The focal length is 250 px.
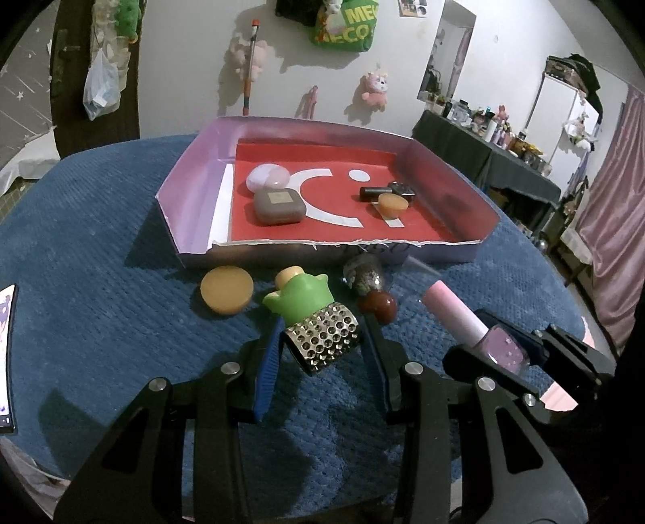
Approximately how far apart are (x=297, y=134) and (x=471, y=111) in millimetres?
1741

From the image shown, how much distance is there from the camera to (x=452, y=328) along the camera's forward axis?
11.5 cm

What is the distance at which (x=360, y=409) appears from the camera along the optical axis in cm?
13.4

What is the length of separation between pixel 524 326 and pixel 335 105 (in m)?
1.508

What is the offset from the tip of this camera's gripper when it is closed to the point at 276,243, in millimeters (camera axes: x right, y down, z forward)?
(-29, -44, 34)

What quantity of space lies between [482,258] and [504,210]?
2176 mm

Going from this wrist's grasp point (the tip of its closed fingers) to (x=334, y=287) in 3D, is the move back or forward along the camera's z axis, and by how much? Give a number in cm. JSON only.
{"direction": "forward", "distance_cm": 7.1}

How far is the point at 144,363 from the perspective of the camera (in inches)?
4.83

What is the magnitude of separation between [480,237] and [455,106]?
1589 mm

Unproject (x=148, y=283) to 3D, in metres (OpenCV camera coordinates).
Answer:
(-0.138, 0.021, 0.165)

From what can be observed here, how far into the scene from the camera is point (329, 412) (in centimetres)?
13.0

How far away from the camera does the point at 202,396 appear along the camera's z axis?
0.201 feet

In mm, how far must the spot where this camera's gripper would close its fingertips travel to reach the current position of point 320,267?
82

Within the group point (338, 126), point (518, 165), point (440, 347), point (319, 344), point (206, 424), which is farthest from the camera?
point (518, 165)

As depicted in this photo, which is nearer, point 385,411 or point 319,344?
point 385,411

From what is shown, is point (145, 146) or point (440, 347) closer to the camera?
point (440, 347)

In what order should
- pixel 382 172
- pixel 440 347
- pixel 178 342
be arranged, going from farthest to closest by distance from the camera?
pixel 382 172, pixel 440 347, pixel 178 342

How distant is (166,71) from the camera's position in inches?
35.31

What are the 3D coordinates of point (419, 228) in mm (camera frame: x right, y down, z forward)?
(121, -35, 285)

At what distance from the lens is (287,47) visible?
994 mm

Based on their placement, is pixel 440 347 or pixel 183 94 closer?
pixel 440 347

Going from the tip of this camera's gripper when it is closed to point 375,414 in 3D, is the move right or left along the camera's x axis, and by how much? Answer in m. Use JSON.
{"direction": "right", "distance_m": 0.035}

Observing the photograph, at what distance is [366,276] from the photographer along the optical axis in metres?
0.187

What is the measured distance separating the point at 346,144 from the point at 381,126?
1.366 meters

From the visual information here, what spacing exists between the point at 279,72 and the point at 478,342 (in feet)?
4.936

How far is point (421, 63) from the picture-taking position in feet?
3.760

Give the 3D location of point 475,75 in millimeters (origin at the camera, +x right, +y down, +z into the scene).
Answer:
(1151, -1351, 1201)
